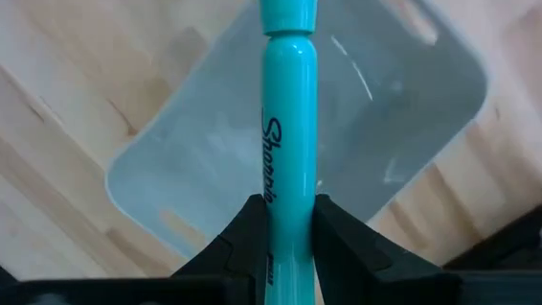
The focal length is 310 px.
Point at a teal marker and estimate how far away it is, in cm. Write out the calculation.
Location: (283, 132)
Opposite edges: (262, 161), (316, 161)
Size in the image = 316 - 262 = 54 px
True size ≈ 1.6 cm
Distance from the camera = focal length · true size / size in the image = 310 · 1.6 / 54 = 9.2 cm
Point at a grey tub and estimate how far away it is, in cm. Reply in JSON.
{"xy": [395, 103], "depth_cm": 23.8}
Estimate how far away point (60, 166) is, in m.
0.256
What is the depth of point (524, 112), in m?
0.246
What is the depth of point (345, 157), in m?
0.250
